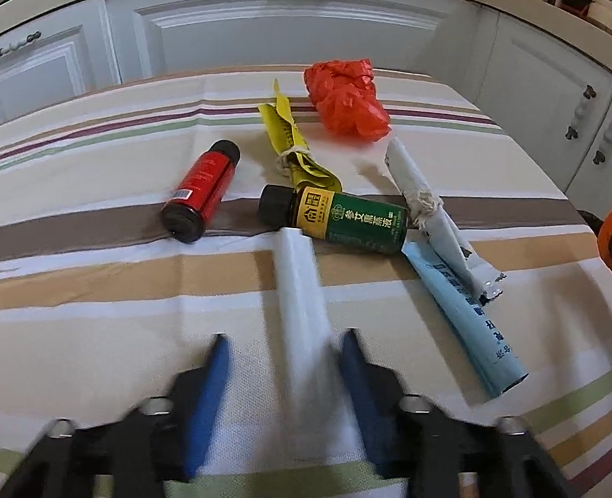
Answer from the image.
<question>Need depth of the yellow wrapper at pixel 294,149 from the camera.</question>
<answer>~18.6 cm</answer>
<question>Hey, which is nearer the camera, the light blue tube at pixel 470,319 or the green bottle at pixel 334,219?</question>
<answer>The light blue tube</answer>
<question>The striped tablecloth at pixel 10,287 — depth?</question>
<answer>~12.7 cm</answer>
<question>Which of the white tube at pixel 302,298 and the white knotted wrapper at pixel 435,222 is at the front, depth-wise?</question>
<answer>The white tube</answer>
